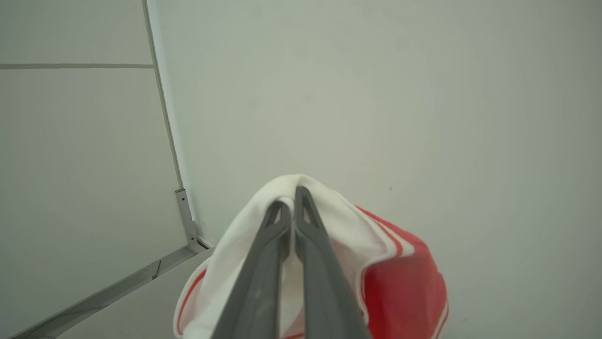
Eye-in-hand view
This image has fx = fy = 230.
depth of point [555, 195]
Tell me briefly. The scene depth at point [555, 195] is 251 millimeters.
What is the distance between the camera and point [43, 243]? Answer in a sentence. From where the picture was taken, point [43, 243] is about 560 millimeters away.
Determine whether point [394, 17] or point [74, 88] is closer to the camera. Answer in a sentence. Comparing point [394, 17] and point [74, 88], the smaller distance from the camera belongs to point [394, 17].
